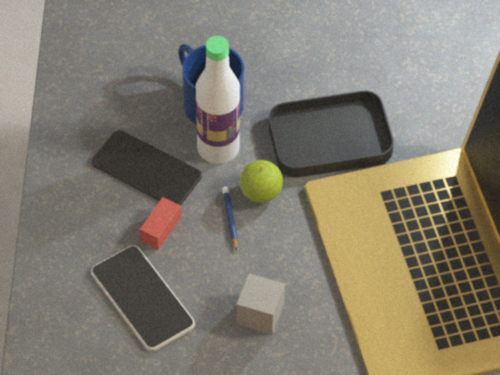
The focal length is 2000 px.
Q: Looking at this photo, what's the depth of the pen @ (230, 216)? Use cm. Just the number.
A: 278
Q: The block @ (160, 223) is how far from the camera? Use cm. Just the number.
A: 274
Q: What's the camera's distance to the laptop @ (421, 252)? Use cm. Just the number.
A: 274
